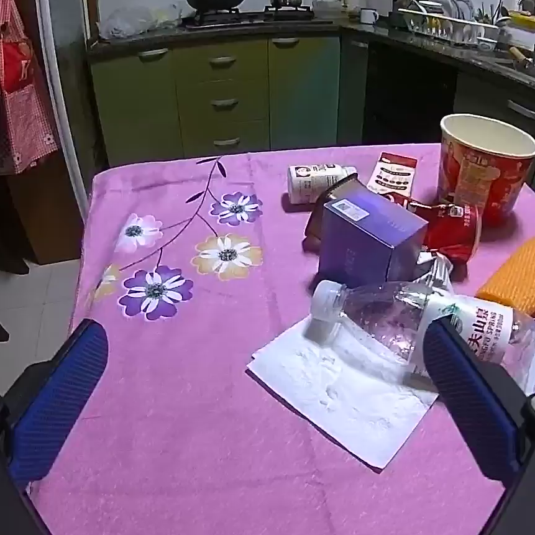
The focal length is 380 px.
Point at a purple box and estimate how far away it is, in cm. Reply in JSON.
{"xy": [373, 240], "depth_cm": 29.2}
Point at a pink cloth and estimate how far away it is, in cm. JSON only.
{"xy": [190, 496], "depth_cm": 19.3}
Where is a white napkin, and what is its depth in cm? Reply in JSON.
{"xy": [362, 397], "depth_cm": 25.2}
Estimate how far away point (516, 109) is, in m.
0.89
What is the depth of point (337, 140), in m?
2.16
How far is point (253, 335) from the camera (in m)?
0.31
